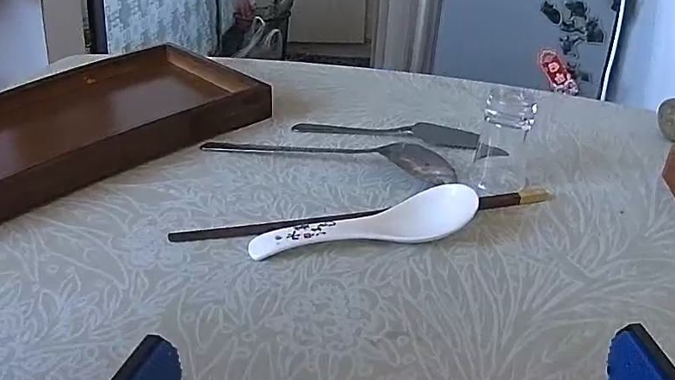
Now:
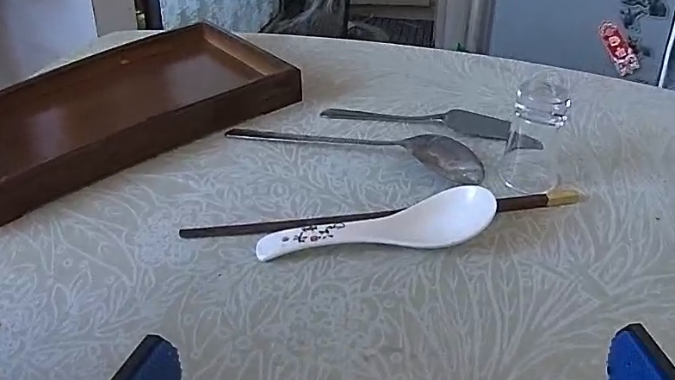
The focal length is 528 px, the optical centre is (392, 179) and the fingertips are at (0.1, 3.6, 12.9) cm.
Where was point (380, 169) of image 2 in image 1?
[357, 176]
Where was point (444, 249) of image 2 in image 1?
[431, 242]
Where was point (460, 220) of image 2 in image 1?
[445, 215]
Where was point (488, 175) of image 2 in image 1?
[461, 178]
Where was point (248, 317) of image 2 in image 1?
[250, 312]
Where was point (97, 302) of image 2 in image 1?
[89, 305]
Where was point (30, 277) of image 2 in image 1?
[14, 284]
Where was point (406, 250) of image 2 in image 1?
[396, 245]
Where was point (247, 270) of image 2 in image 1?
[242, 269]
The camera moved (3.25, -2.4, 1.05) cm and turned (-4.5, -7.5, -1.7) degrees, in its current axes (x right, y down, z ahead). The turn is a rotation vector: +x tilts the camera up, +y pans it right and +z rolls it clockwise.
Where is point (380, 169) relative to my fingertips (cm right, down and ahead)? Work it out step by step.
Match in image 1: (357, 176)
Lens distortion: small
Without the rotation = (357, 176) rotated by (4.5, 7.5, 1.7) degrees = (427, 134)
Disparity in x = 427 - 380 = 47 px
Pixels from centre = 427 - 392 = 35 px
Depth = (focal length * move right - pixels from centre * move ahead) / disparity = (528 * 3.25 - 35 * 1.05) / 47 = (1716 - 36.75) / 47 = 1679.25 / 47 = 35.7 cm
Right of the camera = (x - centre x) * depth / focal length = (380 - 392) * 35.7 / 528 = -0.8 cm
Down from the camera = (y - centre y) * depth / focal length = (169 - 179) * 35.7 / 528 = -0.7 cm
From the fingertips = (right, down, depth) - fingertips = (-0.8, -0.7, 35.7) - (0.1, 3.6, 12.9) = (-0.9, -4.3, 22.8) cm
Between the fingers? no
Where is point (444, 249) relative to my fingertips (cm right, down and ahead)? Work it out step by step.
Match in image 1: (431, 242)
Lens distortion: small
Without the rotation = (431, 242) rotated by (4.5, 7.5, 1.7) degrees = (500, 203)
Disparity in x = 500 - 444 = 56 px
Pixels from centre = 500 - 392 = 108 px
Depth = (focal length * move right - pixels from centre * move ahead) / disparity = (528 * 3.25 - 108 * 1.05) / 56 = (1716 - 113.4) / 56 = 1602.6 / 56 = 28.6 cm
Right of the camera = (x - centre x) * depth / focal length = (444 - 392) * 28.6 / 528 = 2.8 cm
Down from the camera = (y - centre y) * depth / focal length = (249 - 179) * 28.6 / 528 = 3.8 cm
From the fingertips = (right, down, depth) - fingertips = (2.8, 3.8, 28.6) - (0.1, 3.6, 12.9) = (2.7, 0.2, 15.7) cm
Between the fingers? no
